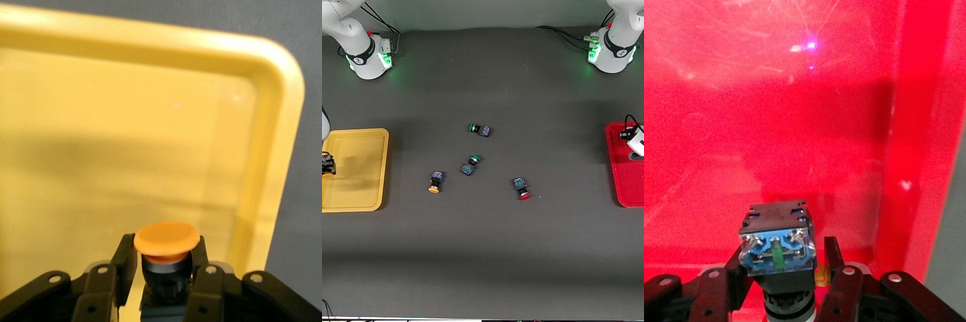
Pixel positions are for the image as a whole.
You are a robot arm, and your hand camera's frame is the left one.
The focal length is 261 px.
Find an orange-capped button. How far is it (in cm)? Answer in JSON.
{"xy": [167, 243], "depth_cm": 13.6}
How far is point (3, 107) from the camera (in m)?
0.211
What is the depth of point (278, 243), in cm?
24.0
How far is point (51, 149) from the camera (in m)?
0.219
